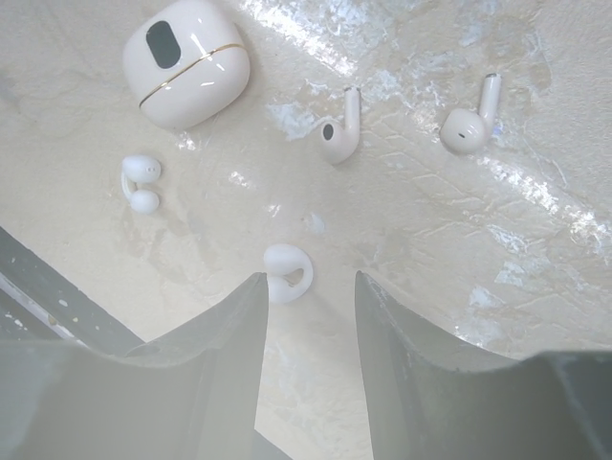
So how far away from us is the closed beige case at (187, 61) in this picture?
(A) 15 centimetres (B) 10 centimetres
A
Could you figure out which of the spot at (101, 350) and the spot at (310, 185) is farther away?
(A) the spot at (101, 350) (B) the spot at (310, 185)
A
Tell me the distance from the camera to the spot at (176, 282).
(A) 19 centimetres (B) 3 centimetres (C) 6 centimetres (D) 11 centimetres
A
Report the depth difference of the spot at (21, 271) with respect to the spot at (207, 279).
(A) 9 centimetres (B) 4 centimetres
B
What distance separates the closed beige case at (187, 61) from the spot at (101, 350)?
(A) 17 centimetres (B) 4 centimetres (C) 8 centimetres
A
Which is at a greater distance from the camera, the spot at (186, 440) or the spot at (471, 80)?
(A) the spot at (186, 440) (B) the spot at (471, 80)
B
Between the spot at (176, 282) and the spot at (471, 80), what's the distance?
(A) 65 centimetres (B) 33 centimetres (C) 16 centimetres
C
